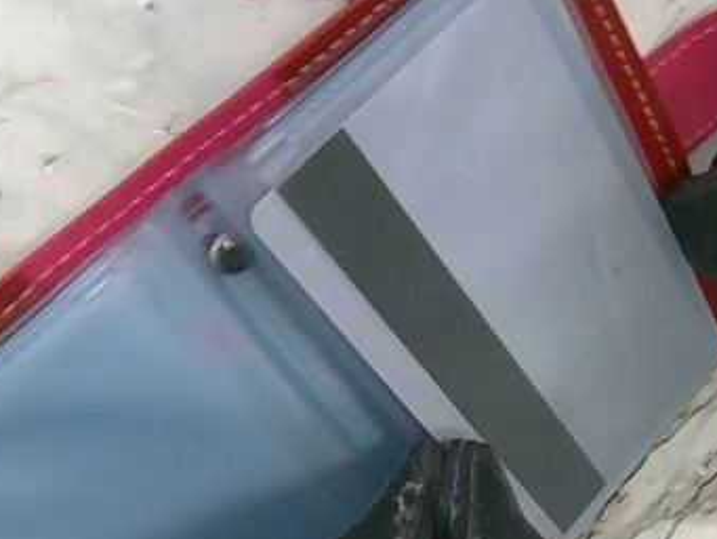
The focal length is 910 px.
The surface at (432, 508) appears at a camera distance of 108 millimetres.
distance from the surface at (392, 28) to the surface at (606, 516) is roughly 107 millimetres
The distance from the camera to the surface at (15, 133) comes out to 125 millimetres.
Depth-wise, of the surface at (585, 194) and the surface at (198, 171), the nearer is the surface at (198, 171).
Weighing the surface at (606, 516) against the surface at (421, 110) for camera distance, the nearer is the surface at (421, 110).
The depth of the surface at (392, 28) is 140 millimetres.
